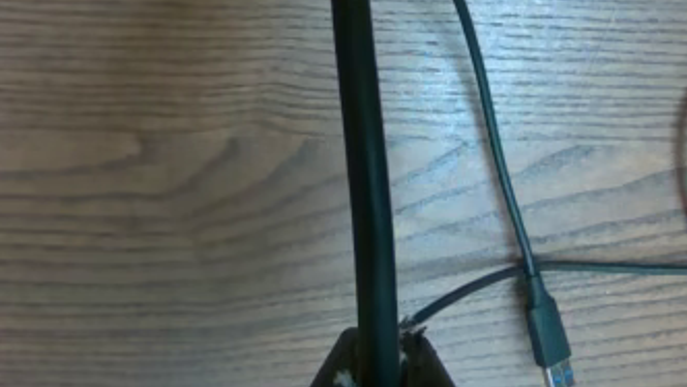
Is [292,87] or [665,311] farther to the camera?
[665,311]

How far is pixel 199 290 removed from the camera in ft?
0.950

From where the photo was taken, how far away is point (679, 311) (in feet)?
0.961

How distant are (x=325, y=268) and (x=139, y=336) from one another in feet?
0.271

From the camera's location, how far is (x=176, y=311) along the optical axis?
0.956 ft

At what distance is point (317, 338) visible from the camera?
0.294 m

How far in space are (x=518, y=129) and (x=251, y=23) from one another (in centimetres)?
11.7

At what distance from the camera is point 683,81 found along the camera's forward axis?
0.271 metres

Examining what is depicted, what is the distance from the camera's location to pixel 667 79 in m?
0.270

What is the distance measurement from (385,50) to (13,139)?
0.152 meters

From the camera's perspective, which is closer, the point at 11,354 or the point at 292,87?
the point at 292,87

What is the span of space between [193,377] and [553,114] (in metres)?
0.188

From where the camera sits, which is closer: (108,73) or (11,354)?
(108,73)

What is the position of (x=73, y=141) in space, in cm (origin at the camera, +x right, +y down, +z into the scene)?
(-10.7, -2.1, 27.6)

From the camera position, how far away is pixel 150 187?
0.280m

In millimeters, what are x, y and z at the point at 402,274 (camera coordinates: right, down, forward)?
(25, 33, 288)

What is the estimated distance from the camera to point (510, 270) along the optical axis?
0.288m

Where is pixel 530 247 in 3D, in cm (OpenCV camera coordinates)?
(8.0, 2.3, 28.6)

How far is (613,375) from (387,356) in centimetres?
25.3

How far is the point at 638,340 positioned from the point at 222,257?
0.185m

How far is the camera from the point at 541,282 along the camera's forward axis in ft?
0.937
